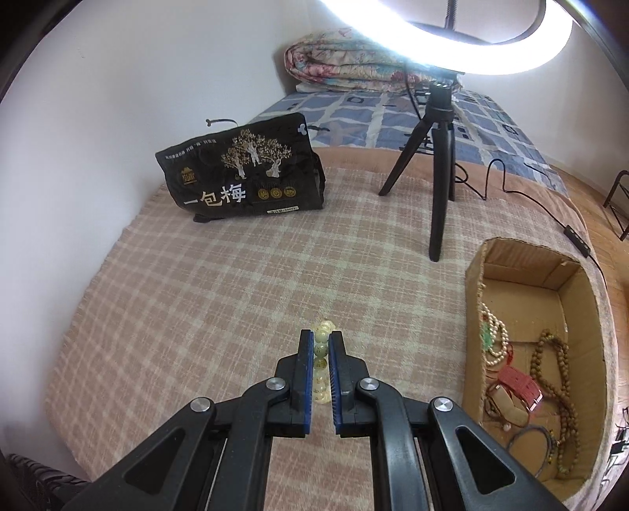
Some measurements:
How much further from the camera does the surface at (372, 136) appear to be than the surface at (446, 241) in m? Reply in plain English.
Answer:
Around 0.219 meters, I think.
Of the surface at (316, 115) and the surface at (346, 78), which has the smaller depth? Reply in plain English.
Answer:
The closer one is the surface at (316, 115).
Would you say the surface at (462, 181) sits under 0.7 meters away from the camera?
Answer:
yes
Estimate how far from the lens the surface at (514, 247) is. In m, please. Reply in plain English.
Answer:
Around 0.190 meters.
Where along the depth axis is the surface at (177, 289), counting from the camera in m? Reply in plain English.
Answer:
It's about 0.295 meters away.
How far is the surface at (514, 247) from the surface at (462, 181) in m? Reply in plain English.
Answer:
Looks like 0.193 meters.
